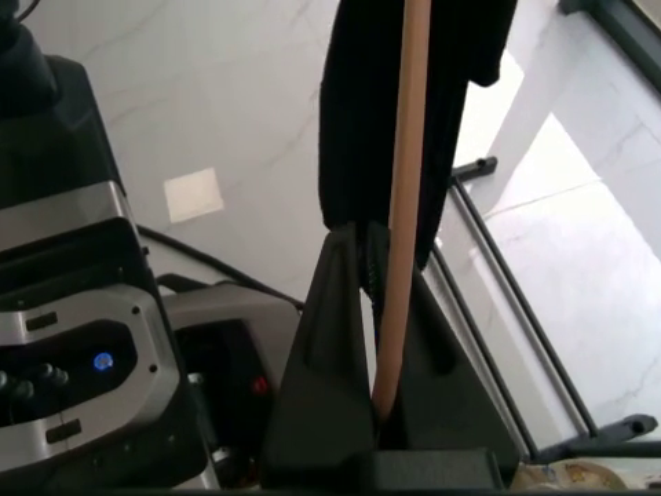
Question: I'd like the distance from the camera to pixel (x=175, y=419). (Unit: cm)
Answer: 40.5 cm

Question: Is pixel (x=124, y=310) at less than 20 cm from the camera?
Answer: no

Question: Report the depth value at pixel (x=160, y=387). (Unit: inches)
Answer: 16.1 in

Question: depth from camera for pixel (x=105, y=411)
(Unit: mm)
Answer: 382 mm

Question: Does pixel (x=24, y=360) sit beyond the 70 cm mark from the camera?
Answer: no

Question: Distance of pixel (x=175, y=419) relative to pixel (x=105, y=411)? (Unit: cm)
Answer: 6.0 cm

